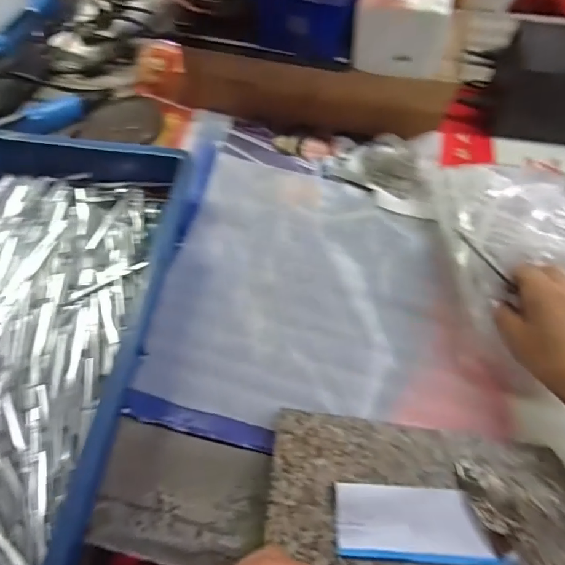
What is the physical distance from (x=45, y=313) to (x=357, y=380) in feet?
1.041

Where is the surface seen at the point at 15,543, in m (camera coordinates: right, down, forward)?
(-0.217, 0.210, 0.336)

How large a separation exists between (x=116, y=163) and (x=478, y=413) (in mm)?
465

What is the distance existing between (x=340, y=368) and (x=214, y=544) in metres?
0.189

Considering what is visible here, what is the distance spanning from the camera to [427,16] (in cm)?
41.7

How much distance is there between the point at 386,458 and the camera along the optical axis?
1.221 ft

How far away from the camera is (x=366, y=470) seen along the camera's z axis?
14.32 inches

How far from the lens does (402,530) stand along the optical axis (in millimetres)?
349

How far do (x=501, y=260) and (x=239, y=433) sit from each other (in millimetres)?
289

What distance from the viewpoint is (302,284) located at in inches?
18.85

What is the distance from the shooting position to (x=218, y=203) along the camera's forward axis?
1.708ft

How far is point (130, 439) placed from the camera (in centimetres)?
39.2

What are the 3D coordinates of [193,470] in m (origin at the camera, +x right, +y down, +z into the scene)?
(-0.082, 0.168, 0.387)

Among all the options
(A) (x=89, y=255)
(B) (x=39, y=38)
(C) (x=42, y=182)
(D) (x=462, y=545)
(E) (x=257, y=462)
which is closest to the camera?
(D) (x=462, y=545)

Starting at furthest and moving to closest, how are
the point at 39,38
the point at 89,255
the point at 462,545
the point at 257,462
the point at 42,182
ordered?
the point at 39,38, the point at 42,182, the point at 89,255, the point at 257,462, the point at 462,545

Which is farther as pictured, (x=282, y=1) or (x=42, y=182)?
(x=42, y=182)

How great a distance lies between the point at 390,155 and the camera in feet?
1.700

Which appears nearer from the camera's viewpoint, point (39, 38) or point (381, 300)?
point (381, 300)

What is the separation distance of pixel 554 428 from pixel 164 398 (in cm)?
35.5

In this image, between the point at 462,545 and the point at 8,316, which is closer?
the point at 462,545

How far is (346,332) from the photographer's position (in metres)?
0.454

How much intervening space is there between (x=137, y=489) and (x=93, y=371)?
4.40 inches

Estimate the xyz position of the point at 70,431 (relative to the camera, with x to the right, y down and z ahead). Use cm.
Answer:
(-19.1, 13.3, 37.2)
